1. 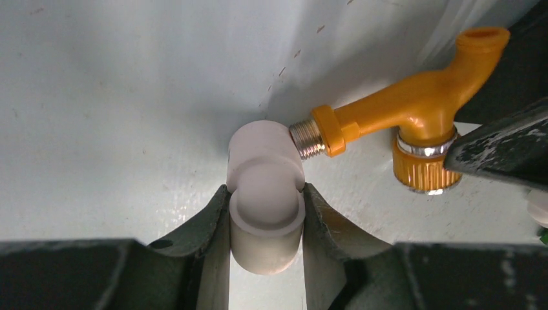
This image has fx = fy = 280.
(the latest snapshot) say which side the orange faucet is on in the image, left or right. Right
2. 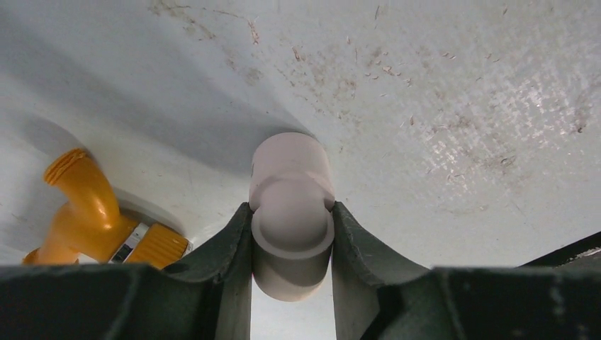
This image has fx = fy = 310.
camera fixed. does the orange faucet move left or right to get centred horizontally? Right
